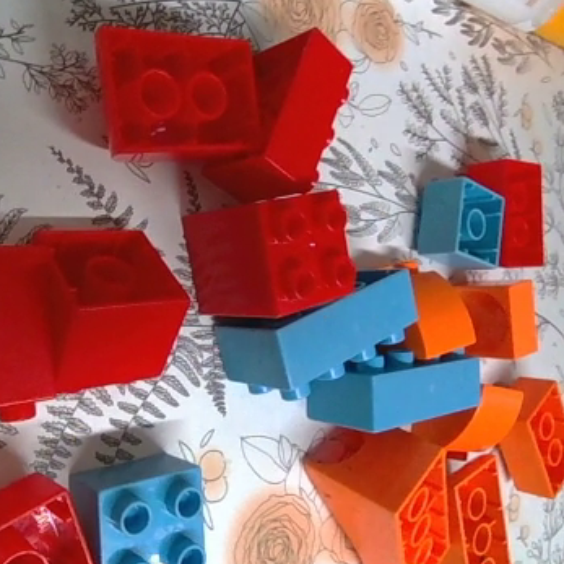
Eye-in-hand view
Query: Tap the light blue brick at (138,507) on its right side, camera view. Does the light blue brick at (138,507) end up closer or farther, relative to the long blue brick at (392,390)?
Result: farther
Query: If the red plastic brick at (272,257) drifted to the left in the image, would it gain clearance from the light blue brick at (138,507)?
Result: no
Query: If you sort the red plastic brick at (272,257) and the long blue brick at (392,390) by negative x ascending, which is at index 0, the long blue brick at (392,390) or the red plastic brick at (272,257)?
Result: the long blue brick
